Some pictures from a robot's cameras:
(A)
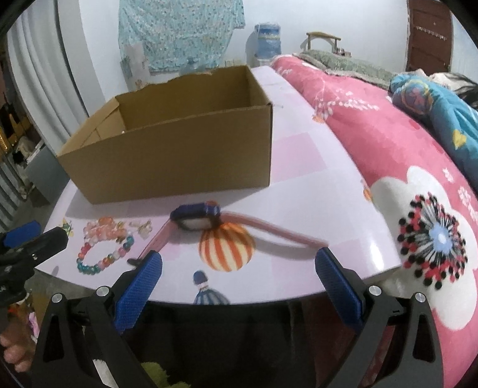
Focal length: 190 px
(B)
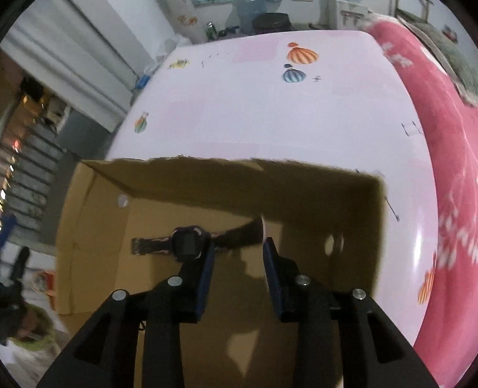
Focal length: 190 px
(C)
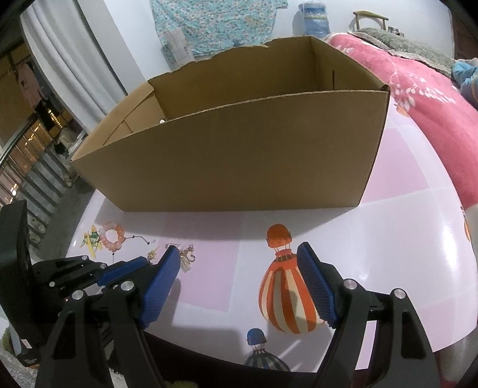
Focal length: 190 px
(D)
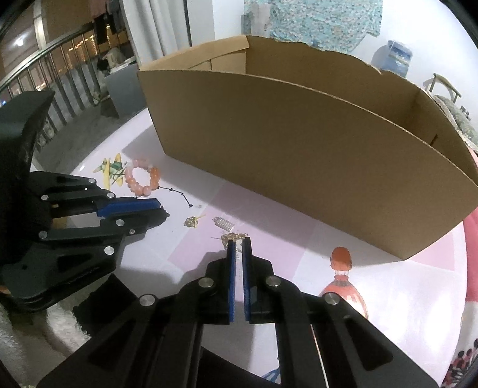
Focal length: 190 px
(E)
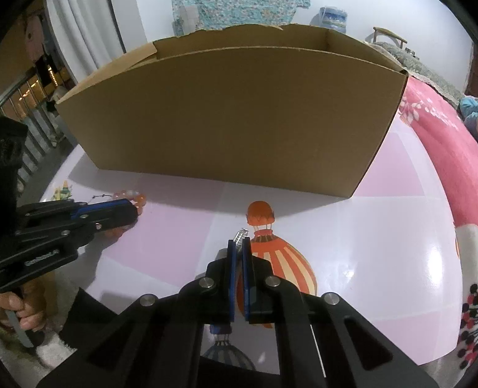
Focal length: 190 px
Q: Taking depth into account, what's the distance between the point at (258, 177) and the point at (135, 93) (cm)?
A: Roughly 11.1 cm.
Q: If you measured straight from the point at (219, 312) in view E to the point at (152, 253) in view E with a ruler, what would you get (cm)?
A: The distance is about 9.3 cm.
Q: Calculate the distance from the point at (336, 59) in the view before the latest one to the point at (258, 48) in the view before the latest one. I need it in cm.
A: I'd say 12.7 cm.
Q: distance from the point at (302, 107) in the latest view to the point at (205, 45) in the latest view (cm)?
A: About 25.5 cm.
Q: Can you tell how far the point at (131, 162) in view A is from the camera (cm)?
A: That's 19.7 cm.
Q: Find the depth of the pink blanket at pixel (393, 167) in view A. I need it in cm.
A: 20.4 cm.
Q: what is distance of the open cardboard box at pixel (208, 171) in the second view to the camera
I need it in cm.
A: Looks like 13.6 cm.
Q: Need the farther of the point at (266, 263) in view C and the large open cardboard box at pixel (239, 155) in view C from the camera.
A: My answer is the point at (266, 263) in view C.
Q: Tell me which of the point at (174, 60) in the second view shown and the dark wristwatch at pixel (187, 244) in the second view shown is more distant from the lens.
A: That's the point at (174, 60) in the second view shown.
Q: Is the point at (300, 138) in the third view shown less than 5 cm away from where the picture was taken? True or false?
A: False
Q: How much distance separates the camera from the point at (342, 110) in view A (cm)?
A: Somewhere near 32.4 cm.
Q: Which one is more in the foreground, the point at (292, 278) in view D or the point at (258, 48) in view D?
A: the point at (292, 278) in view D
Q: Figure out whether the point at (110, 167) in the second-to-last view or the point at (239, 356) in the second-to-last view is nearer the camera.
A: That would be the point at (239, 356) in the second-to-last view.
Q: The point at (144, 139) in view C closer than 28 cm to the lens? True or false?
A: True
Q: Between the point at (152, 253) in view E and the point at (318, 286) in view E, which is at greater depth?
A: The point at (152, 253) in view E, I'd say.
